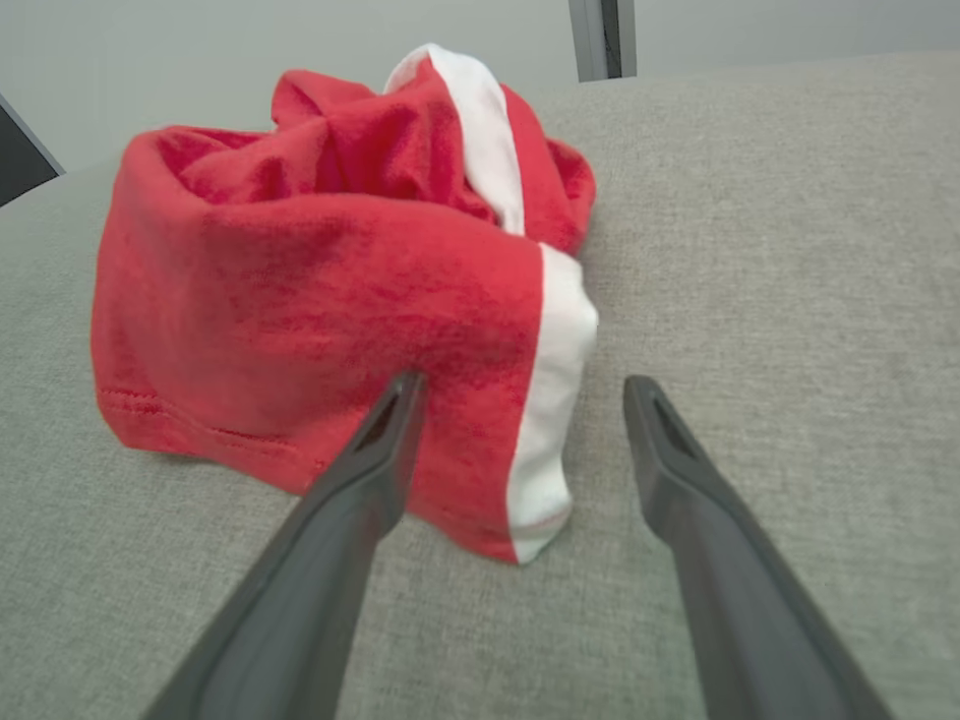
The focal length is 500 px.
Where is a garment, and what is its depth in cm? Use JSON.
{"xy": [335, 252], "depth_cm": 9.9}
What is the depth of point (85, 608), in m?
0.124
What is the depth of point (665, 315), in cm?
15.3
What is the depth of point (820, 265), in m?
0.154
